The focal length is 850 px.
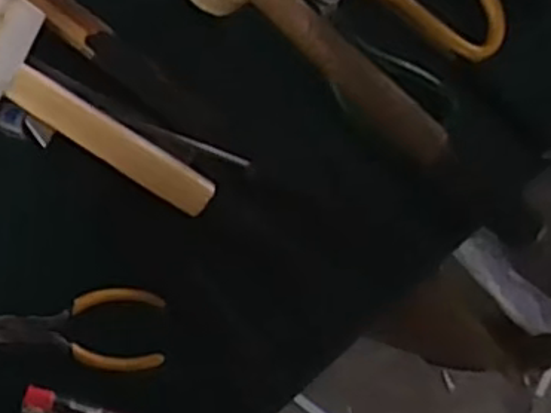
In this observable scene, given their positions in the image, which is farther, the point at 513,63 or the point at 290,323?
the point at 513,63

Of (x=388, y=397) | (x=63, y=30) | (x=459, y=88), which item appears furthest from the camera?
(x=388, y=397)

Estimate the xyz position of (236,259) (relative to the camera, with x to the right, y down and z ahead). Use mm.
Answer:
(-23, 30, 494)

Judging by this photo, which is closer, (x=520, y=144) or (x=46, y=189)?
(x=46, y=189)

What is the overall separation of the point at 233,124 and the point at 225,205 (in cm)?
5.0

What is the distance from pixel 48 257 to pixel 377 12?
248 mm

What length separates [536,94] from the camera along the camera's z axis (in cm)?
57.4

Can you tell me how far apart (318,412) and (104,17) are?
1000 mm

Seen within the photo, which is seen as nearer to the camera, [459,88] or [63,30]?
[63,30]

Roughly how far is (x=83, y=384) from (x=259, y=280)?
0.12m

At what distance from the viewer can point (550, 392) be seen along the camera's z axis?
60.36 inches

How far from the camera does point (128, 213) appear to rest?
486mm

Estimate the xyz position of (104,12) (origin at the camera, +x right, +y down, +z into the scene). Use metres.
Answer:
(-0.099, -0.113, 0.483)

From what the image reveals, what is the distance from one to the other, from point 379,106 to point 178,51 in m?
0.12

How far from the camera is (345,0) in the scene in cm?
52.5

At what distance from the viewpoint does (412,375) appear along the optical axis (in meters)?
1.41

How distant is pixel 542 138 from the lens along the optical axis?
1.893ft

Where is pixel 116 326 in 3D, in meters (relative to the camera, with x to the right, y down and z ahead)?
(-0.091, 0.069, 0.483)

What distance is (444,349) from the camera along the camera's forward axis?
3.398 ft

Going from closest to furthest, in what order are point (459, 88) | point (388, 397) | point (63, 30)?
point (63, 30) < point (459, 88) < point (388, 397)

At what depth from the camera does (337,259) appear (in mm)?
497

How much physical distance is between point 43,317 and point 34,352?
0.068 feet

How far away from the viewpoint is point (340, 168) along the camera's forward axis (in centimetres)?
50.2
